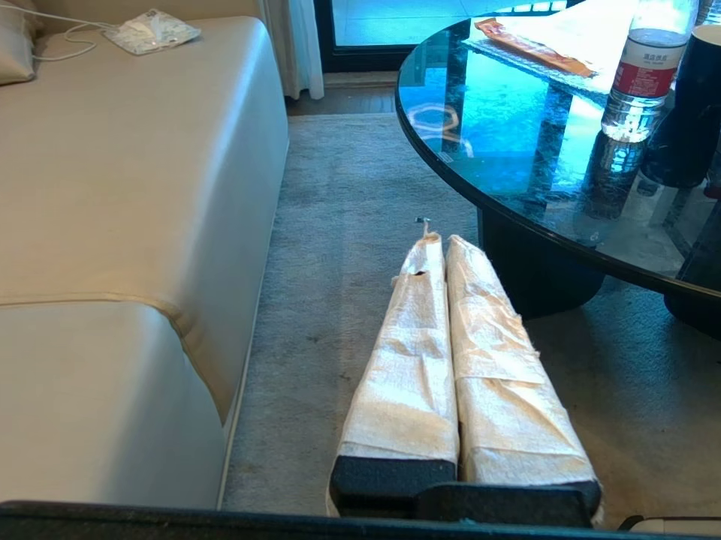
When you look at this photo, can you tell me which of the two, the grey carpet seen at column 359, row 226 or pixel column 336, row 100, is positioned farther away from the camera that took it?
Pixel column 336, row 100.

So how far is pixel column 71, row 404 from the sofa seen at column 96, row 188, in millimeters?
About 304mm.

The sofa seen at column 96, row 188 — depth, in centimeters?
About 60cm.

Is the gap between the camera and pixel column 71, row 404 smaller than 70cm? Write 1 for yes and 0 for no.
1

